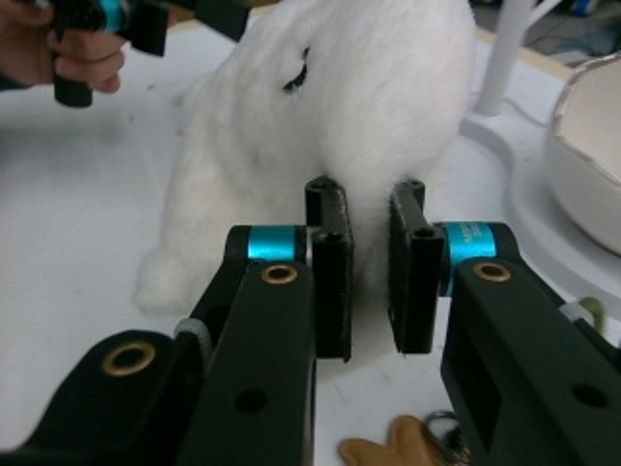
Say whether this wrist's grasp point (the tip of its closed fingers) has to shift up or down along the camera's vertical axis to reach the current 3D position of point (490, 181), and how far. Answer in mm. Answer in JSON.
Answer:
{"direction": "up", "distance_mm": 44}

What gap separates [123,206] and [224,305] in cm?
24.6

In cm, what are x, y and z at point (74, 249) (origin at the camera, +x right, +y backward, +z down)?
(-14.6, -26.6, 1.0)

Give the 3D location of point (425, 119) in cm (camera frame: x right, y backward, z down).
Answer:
(2.9, -10.3, -2.8)

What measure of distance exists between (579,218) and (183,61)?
1.350 ft

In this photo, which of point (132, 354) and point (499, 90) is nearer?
point (132, 354)

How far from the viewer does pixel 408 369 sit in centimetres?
20.2

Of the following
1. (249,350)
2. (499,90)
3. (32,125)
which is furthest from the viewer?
(32,125)

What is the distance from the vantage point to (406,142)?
104 millimetres

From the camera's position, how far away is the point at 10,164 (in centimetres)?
33.3

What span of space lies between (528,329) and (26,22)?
12.32 inches

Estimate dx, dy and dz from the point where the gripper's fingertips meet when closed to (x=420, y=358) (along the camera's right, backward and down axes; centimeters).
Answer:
(4.1, -9.4, 5.5)

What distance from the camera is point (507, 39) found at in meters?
0.30

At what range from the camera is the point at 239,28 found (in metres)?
0.26

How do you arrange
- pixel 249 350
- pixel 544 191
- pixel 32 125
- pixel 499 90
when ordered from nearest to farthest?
pixel 249 350 < pixel 544 191 < pixel 499 90 < pixel 32 125

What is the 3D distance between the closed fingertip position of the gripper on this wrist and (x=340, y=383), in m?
0.11

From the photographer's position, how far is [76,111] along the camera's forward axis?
0.39m

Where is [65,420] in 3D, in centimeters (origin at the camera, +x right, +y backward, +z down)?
(-2.9, -5.0, 2.2)

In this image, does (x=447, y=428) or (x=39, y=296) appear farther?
(x=39, y=296)

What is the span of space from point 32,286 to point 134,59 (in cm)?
31.4

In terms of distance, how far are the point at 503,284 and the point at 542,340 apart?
15 millimetres

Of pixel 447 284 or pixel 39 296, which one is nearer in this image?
pixel 447 284

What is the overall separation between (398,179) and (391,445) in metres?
0.13

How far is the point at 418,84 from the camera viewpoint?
0.10 m

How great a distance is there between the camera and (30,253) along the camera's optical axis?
26.5cm

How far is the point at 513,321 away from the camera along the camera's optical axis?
6.3 centimetres

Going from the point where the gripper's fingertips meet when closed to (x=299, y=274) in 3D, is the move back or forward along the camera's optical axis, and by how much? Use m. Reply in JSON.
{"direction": "back", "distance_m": 0.038}
